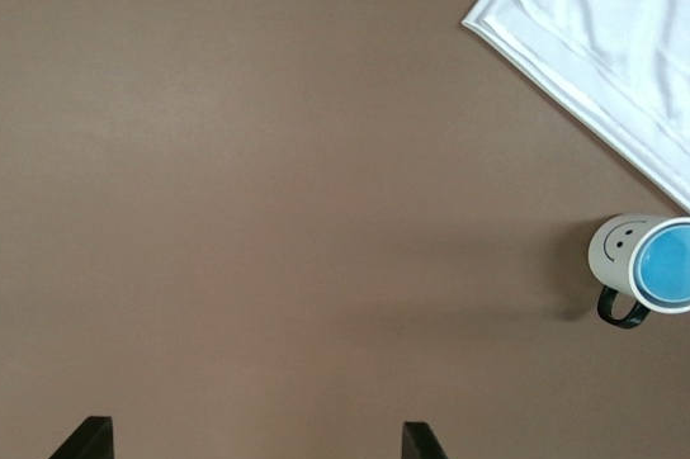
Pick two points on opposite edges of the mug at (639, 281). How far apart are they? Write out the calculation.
True size ≈ 11.4 cm
Endpoints: (639, 214), (639, 322)
Size in pixels = 322 - 214 = 108 px
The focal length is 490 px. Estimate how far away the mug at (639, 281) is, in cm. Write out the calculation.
Depth = focal length * true size / size in pixels = 490 * 11.4 / 108 = 51.7 cm
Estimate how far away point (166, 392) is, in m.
0.613
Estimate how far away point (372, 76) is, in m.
0.535
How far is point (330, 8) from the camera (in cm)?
52.4
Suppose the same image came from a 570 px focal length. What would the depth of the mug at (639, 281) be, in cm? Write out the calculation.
Depth = focal length * true size / size in pixels = 570 * 11.4 / 108 = 60.2 cm
